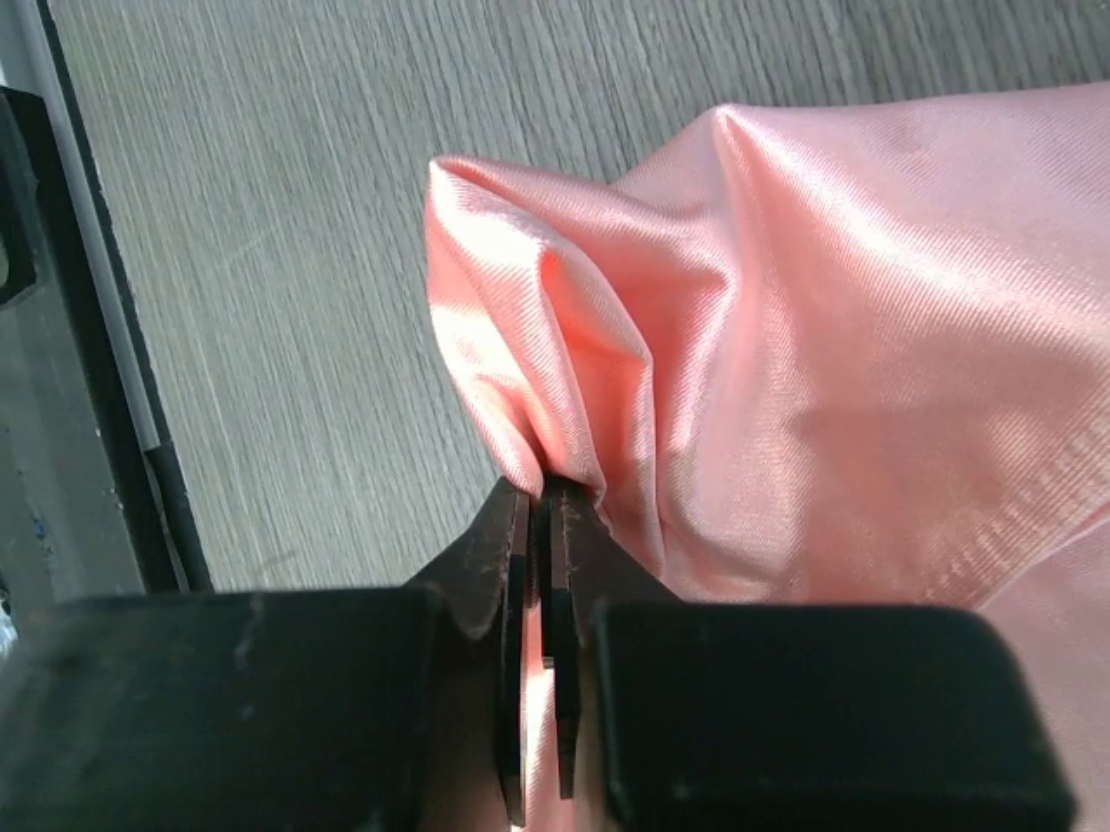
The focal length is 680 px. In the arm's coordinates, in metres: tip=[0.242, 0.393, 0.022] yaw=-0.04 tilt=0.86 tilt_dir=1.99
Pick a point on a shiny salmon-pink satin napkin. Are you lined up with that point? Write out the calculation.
Shiny salmon-pink satin napkin: pixel (810, 345)
Where the gripper would land, going straight down: (564, 488)
Offset right in the picture ≈ 0.054 m
Offset up in the picture ≈ 0.034 m
Picture right, in the arm's axes = (cos(yaw), sin(yaw)) = (cos(-0.04), sin(-0.04)) = (0.999, -0.040)
Picture up, in the arm's axes = (-sin(yaw), cos(yaw)) = (0.040, 0.999)
Move = offset right * picture right + offset up * picture up = 0.054 * (0.999, -0.040) + 0.034 * (0.040, 0.999) = (0.055, 0.032) m
Target = tip + move = (0.242, 0.393) + (0.055, 0.032) = (0.297, 0.425) m
Length of the move = sqrt(0.055^2 + 0.032^2) = 0.064 m
Lined up (within 0.02 m)? 0.064 >= 0.02, so no
